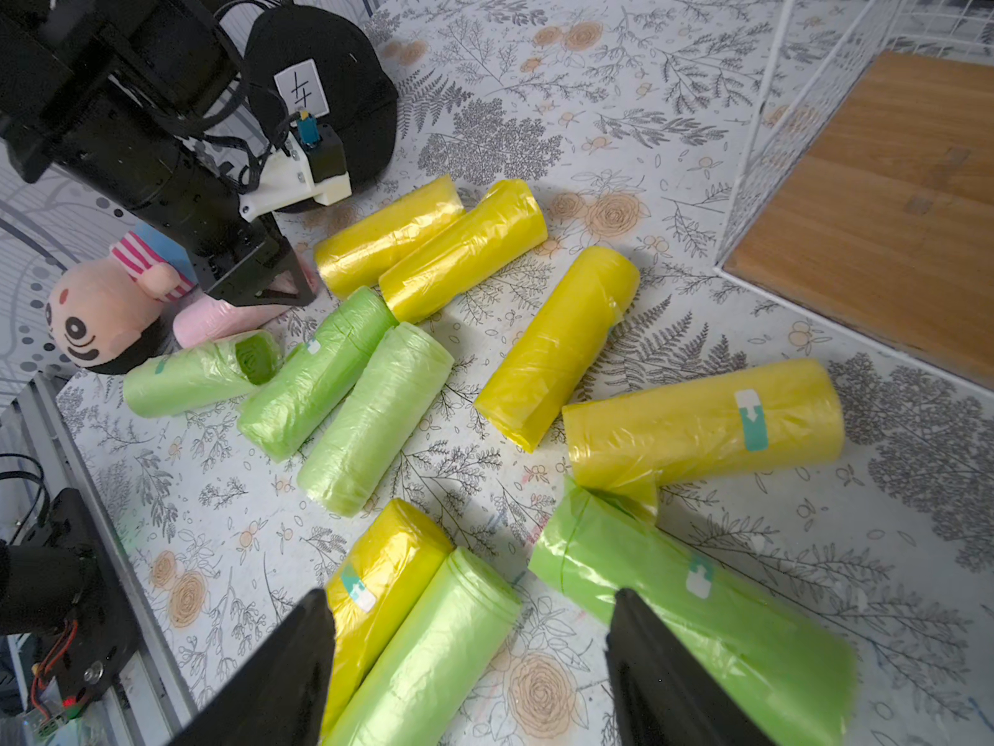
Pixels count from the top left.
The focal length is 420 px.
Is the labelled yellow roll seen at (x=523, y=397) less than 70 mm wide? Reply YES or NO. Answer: YES
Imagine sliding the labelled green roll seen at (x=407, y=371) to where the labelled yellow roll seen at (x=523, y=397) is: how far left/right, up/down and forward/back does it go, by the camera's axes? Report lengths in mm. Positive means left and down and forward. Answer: (-77, 15, -39)
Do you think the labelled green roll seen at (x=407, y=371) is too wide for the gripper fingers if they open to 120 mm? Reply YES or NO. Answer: NO
